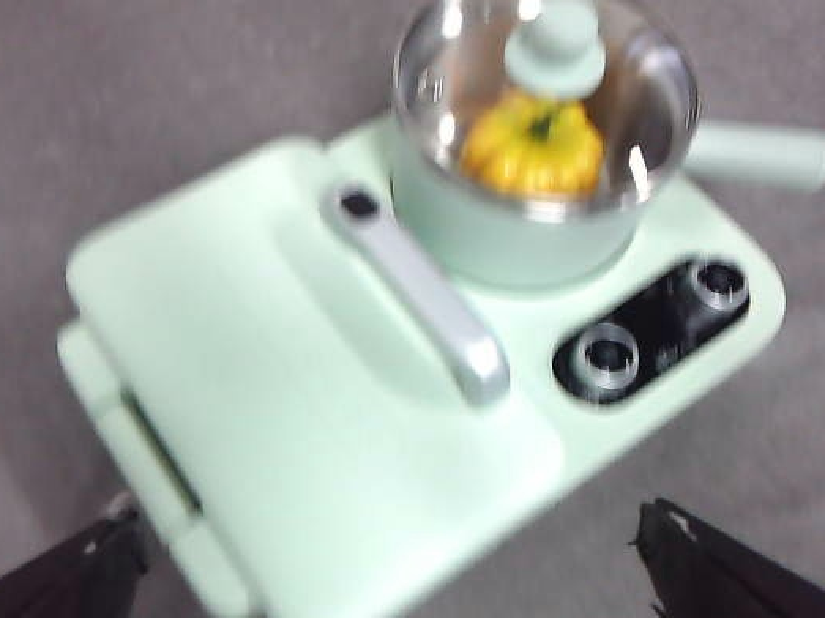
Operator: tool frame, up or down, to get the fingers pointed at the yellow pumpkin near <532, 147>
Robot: up
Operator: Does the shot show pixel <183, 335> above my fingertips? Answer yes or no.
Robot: Yes.
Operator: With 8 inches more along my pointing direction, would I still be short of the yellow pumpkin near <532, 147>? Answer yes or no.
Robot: Yes.
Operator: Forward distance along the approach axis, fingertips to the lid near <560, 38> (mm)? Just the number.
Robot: 253
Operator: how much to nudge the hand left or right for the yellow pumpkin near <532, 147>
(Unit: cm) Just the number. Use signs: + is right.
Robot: 7.4
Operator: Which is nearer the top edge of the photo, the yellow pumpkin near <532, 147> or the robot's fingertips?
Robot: The yellow pumpkin near <532, 147>.
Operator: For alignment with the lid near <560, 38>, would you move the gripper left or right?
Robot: right
